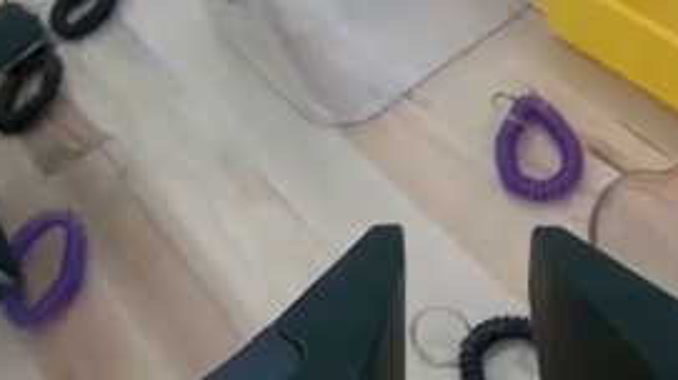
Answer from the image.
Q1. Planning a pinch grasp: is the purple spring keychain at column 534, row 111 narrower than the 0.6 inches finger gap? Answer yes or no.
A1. no

